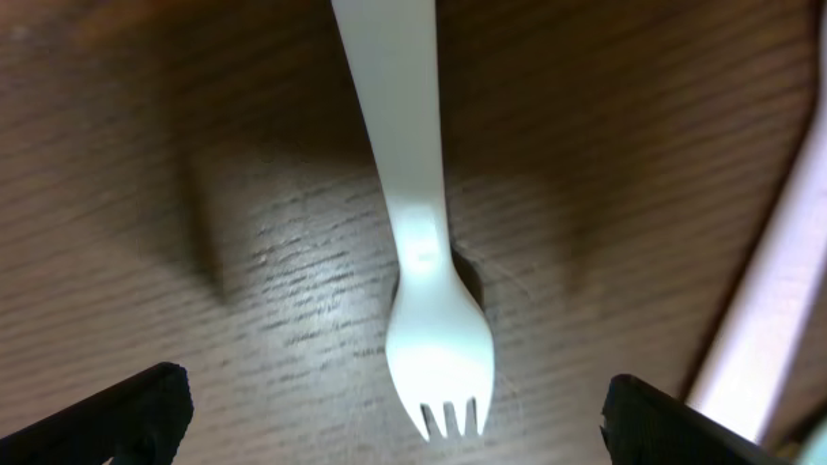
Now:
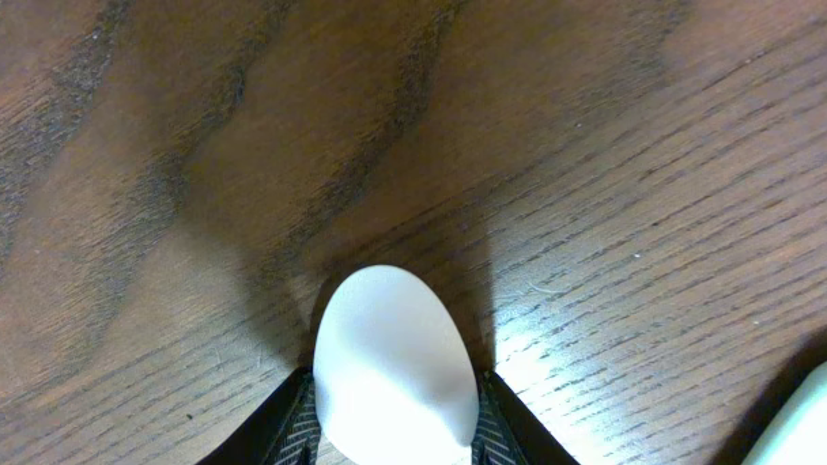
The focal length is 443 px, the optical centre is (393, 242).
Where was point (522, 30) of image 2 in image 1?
out of view
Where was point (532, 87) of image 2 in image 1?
out of view
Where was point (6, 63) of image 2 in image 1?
out of view
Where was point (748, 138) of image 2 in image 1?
out of view
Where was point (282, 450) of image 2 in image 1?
on the gripper
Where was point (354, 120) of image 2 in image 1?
out of view
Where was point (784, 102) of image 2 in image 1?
out of view
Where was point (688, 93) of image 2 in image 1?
out of view
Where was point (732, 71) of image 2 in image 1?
out of view
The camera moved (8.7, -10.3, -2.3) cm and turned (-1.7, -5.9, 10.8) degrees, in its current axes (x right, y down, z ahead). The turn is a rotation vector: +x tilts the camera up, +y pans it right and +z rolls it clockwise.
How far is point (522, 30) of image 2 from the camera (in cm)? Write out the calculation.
In image 1: out of view, so can't triangulate
Depth ≈ 6.6 cm
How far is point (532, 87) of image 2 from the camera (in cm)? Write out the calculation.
In image 1: out of view, so can't triangulate
Depth ≈ 7.0 cm
